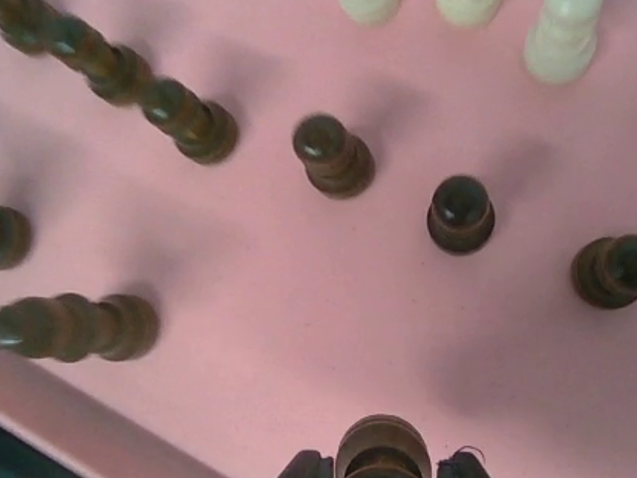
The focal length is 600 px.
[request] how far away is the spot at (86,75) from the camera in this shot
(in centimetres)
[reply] 15.6
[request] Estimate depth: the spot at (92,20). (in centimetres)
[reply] 17.3
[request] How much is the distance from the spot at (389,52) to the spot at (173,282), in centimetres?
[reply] 7.9
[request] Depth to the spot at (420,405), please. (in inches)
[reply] 5.4
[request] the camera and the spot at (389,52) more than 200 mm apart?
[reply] no
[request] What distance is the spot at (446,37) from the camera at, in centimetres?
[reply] 14.8
